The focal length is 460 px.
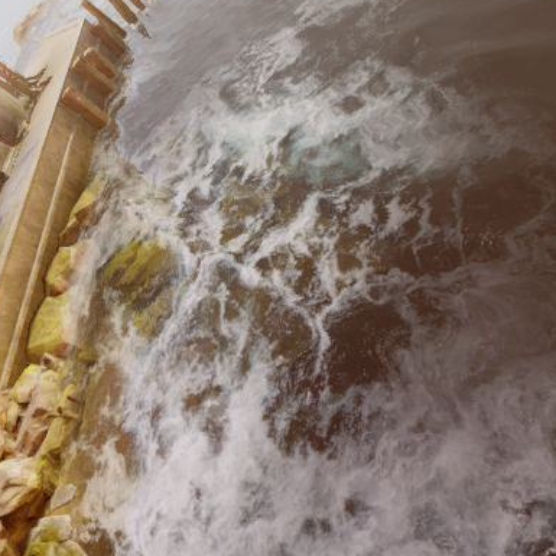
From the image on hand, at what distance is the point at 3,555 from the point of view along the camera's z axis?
6610 mm

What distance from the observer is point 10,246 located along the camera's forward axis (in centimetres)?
1039

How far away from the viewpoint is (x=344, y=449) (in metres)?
5.47

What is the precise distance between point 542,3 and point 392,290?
483 cm

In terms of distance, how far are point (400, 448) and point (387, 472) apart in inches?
11.9

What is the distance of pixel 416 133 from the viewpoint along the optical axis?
7223 mm

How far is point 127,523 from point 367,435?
3.99 m

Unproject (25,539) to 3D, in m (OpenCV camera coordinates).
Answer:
(-4.16, 4.30, 7.00)

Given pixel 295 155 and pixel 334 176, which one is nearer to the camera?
pixel 334 176

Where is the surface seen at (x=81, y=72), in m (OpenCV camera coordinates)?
(-6.40, -6.59, 14.84)

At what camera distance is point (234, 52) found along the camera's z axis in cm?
1313

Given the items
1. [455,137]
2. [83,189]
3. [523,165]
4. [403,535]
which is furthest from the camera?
[83,189]

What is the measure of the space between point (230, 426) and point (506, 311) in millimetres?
3792

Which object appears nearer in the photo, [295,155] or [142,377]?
[142,377]

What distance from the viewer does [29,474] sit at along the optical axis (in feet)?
24.7

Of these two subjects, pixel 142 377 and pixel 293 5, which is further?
pixel 293 5

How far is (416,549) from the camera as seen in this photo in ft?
15.0

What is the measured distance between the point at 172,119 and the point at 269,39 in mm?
3614

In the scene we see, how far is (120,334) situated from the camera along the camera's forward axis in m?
9.30

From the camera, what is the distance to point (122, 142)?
15046 mm

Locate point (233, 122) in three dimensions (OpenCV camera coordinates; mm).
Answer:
(-1145, -3755, 11425)

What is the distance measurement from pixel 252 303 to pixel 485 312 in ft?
10.7

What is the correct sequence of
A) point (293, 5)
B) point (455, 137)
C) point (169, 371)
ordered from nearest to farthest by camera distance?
point (455, 137)
point (169, 371)
point (293, 5)
